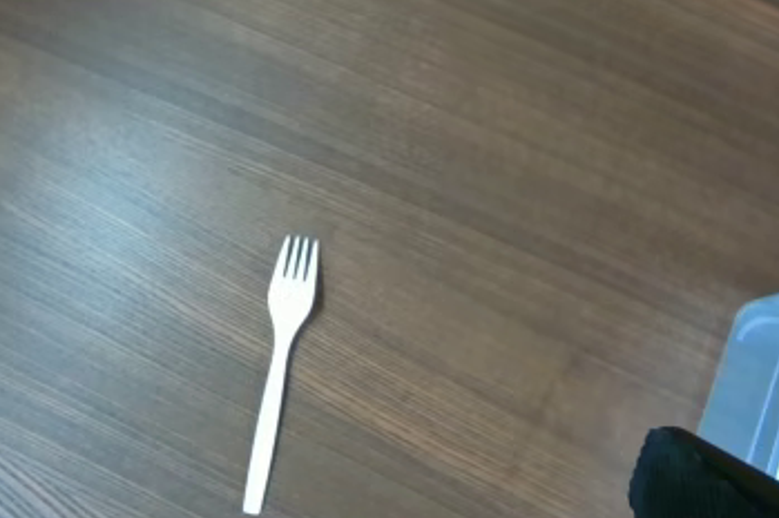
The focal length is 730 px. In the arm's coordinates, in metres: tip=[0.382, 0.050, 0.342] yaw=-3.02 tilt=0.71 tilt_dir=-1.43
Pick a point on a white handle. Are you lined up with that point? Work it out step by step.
White handle: at (266, 427)
Where the gripper would land, going straight down: (306, 407)
Offset right in the picture ~ -0.024 m
Offset up in the picture ~ -0.012 m
Picture right, in the arm's axes = (cos(yaw), sin(yaw)) = (cos(-3.02), sin(-3.02)) = (-0.993, -0.121)
Picture up, in the arm's axes = (-sin(yaw), cos(yaw)) = (0.121, -0.993)
Move = offset right * picture right + offset up * picture up = -0.024 * (-0.993, -0.121) + (-0.012) * (0.121, -0.993) = (0.022, 0.015) m
Goal = tip + move = (0.382, 0.050) + (0.022, 0.015) = (0.404, 0.065) m
Distance to move = sqrt(0.022**2 + 0.015**2) = 0.027 m
Lined up (within 0.02 m)? 0.027 >= 0.02, so no
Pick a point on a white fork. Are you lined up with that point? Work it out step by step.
White fork: at (295, 269)
Where the gripper would land, going straight down: (306, 407)
Offset right in the picture ~ -0.007 m
Offset up in the picture ~ 0.083 m
Picture right, in the arm's axes = (cos(yaw), sin(yaw)) = (cos(-3.02), sin(-3.02)) = (-0.993, -0.121)
Picture up, in the arm's axes = (-sin(yaw), cos(yaw)) = (0.121, -0.993)
Move = offset right * picture right + offset up * picture up = -0.007 * (-0.993, -0.121) + 0.083 * (0.121, -0.993) = (0.017, -0.082) m
Goal = tip + move = (0.382, 0.050) + (0.017, -0.082) = (0.399, -0.032) m
Distance to move = sqrt(0.017**2 + (-0.082)**2) = 0.084 m
Lined up (within 0.02 m)? 0.084 >= 0.02, so no
